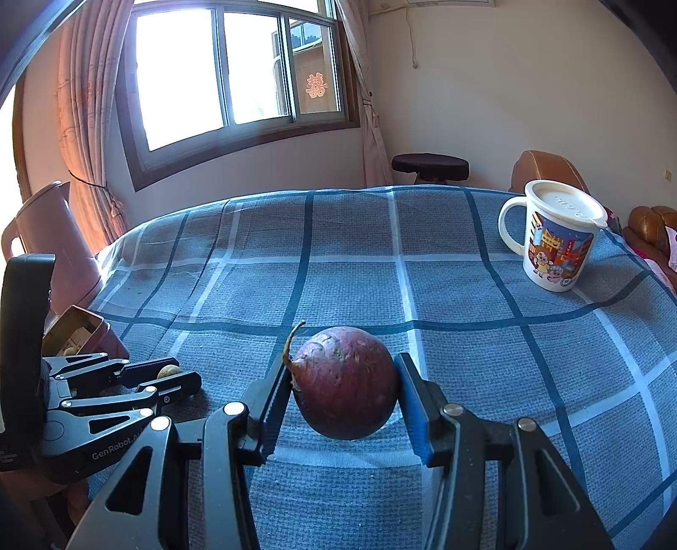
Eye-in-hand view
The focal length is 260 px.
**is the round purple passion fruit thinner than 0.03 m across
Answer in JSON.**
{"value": false}

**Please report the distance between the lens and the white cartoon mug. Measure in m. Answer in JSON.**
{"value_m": 0.180}

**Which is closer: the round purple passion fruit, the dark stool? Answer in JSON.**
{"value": "round purple passion fruit"}

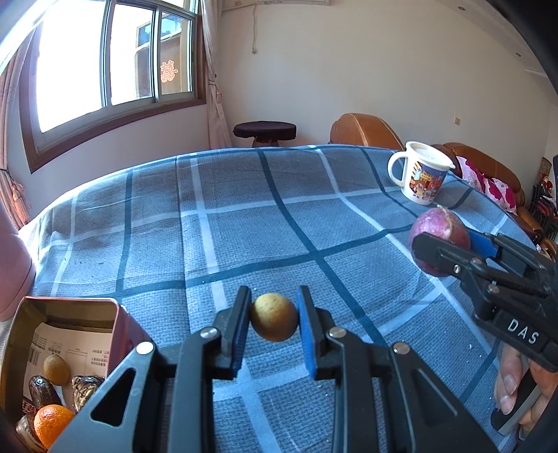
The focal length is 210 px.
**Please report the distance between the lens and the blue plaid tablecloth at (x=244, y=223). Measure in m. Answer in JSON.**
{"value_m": 0.253}

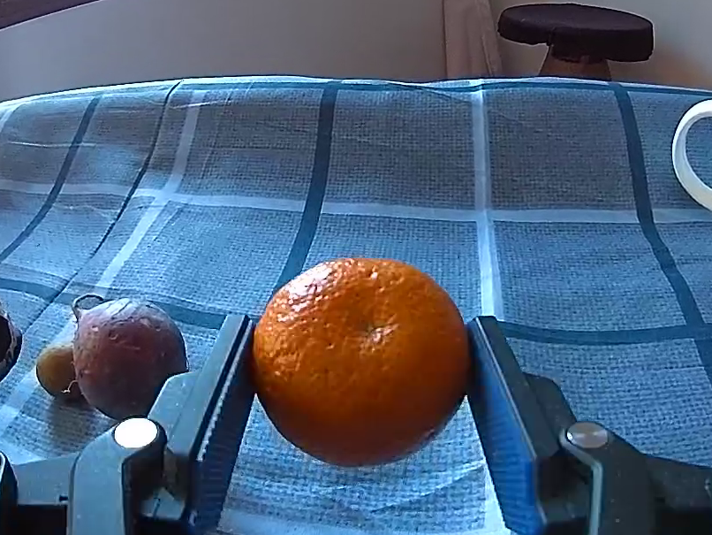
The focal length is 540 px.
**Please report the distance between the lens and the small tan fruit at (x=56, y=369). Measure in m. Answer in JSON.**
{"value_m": 0.201}

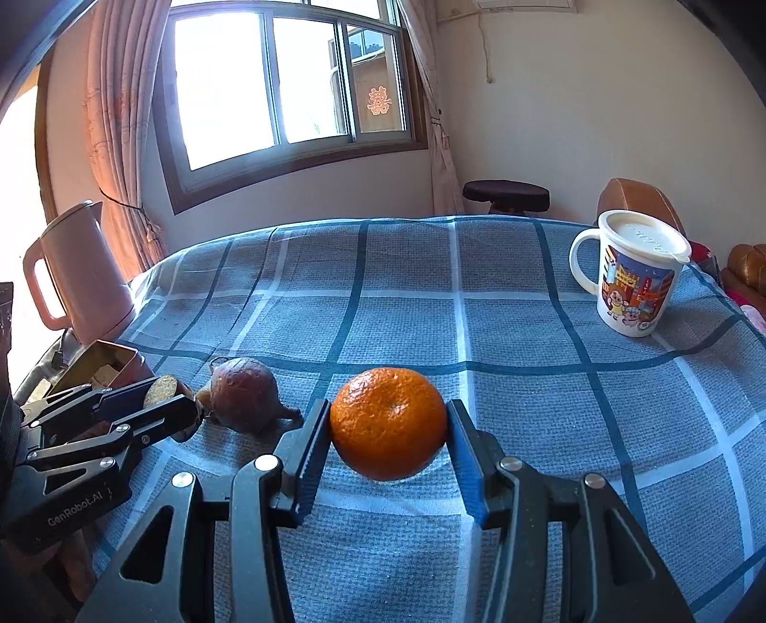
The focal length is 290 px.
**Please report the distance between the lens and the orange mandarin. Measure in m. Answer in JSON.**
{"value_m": 0.098}

